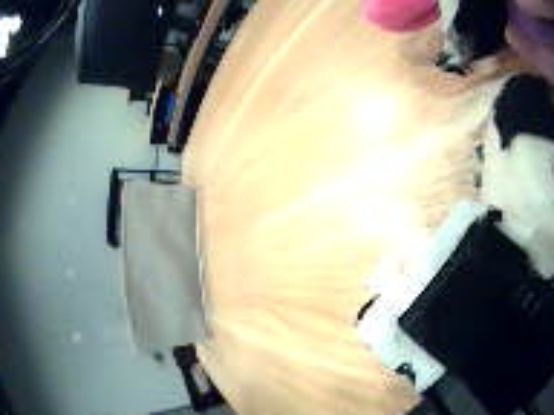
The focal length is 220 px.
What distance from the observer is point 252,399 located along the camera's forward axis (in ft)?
0.81

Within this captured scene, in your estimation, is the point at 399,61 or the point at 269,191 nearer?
the point at 399,61

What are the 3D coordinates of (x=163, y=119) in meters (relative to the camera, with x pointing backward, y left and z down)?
(-2.578, 1.467, -1.092)

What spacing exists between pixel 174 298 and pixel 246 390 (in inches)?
8.77

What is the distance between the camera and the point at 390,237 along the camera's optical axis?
8.8cm

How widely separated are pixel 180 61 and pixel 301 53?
3.257ft

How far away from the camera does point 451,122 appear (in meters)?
0.07

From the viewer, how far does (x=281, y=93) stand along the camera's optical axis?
0.18 m

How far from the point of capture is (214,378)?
462mm

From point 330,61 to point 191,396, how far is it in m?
3.17

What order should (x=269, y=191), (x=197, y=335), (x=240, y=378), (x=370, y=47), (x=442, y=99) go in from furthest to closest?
(x=197, y=335) → (x=240, y=378) → (x=269, y=191) → (x=370, y=47) → (x=442, y=99)

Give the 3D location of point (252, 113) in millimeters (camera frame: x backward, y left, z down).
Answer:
(-237, 30, -104)

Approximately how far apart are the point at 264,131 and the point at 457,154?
0.563 ft

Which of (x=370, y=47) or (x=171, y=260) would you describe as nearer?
(x=370, y=47)

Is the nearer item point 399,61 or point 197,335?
point 399,61

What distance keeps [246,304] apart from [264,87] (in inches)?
9.16

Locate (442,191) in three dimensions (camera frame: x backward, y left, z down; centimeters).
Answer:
(-6.8, -6.3, -0.7)

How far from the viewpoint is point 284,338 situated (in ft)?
0.54

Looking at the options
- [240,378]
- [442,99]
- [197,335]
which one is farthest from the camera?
[197,335]

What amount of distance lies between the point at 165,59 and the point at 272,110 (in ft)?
2.90

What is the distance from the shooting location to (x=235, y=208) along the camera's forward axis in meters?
0.27

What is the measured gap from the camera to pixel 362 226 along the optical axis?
10.3cm

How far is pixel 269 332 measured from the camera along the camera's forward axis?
0.19m
